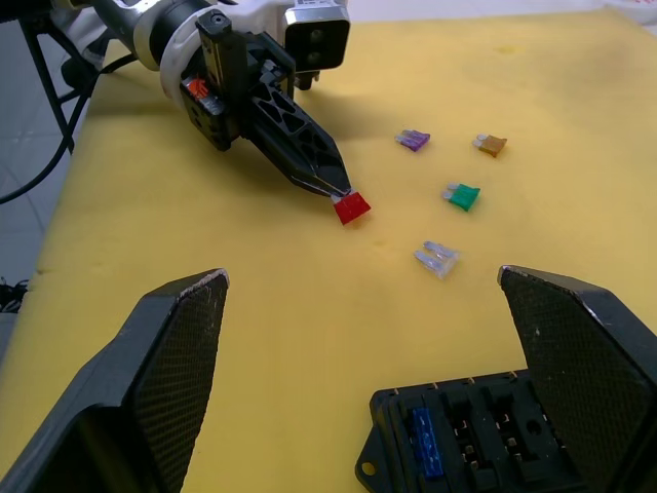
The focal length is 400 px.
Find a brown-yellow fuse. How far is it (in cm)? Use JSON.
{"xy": [489, 144], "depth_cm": 25.9}
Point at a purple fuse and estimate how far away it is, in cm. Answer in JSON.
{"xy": [412, 139], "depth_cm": 26.3}
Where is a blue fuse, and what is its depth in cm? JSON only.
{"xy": [427, 454], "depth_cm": 12.1}
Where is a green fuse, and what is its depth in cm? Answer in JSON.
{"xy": [459, 194], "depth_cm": 22.9}
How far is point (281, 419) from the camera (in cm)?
14.9
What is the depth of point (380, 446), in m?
0.141
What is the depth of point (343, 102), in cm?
28.9
